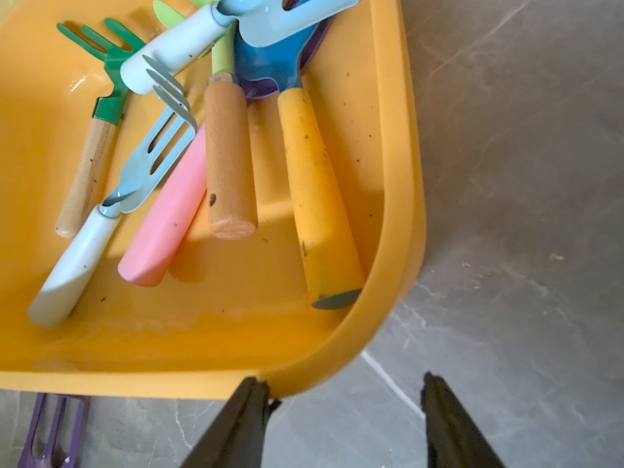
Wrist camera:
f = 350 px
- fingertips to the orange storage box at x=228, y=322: 4.2 inches
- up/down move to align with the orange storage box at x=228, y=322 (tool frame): 2.0 inches down
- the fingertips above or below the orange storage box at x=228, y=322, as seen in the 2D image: below
